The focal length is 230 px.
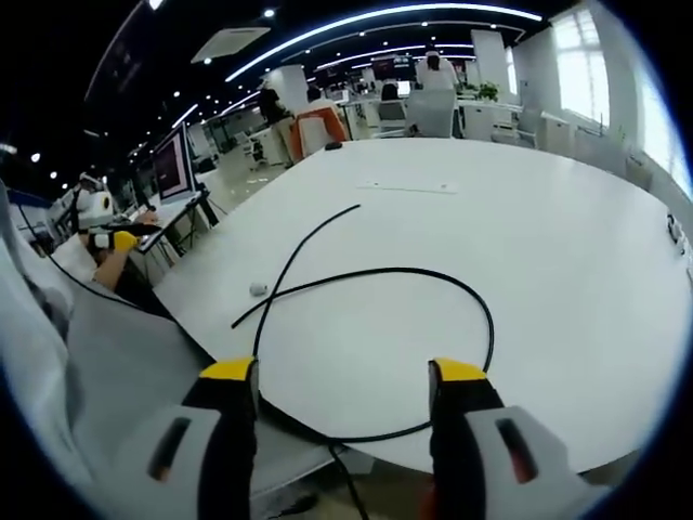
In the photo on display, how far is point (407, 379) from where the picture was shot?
241 mm

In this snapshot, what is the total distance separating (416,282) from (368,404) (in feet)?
0.66

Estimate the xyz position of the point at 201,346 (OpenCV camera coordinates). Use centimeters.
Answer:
(-26.6, 15.7, 34.3)

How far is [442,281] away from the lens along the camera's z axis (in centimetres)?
33.8

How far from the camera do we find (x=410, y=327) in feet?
0.96

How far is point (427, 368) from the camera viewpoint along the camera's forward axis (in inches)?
9.62

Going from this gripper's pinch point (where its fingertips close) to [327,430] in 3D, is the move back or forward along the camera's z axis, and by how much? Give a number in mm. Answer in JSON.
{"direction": "forward", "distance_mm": 87}

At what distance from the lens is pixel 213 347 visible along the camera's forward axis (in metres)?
0.34

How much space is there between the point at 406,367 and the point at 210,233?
74.3 cm

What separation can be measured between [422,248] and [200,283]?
51.8 centimetres

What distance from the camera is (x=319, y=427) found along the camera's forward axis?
0.22 metres

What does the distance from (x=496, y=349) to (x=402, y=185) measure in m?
0.50

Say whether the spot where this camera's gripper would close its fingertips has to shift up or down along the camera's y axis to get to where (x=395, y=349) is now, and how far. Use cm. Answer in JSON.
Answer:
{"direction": "down", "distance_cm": 5.1}

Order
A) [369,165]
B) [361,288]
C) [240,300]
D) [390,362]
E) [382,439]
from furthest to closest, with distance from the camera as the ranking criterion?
[369,165] > [240,300] > [361,288] > [390,362] > [382,439]

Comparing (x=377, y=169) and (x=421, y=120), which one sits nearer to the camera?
(x=377, y=169)

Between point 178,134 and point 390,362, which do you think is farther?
point 178,134

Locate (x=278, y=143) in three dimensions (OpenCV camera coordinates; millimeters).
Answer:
(-1181, -2094, 3556)

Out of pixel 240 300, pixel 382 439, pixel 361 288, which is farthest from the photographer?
pixel 240 300

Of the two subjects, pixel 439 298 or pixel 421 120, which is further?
pixel 421 120

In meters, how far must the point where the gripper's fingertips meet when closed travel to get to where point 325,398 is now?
0.16

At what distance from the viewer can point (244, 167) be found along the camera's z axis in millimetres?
4555

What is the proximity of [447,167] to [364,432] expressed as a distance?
74.9 cm

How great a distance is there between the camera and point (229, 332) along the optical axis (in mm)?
357

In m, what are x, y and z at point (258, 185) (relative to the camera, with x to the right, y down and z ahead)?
(-1.471, -1.281, 3.522)

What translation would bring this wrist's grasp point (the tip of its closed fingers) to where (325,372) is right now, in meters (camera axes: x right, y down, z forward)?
(-0.030, 0.082, 0.148)

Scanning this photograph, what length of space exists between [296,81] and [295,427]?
6.91 metres

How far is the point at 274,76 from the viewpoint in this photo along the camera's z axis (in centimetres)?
438.4
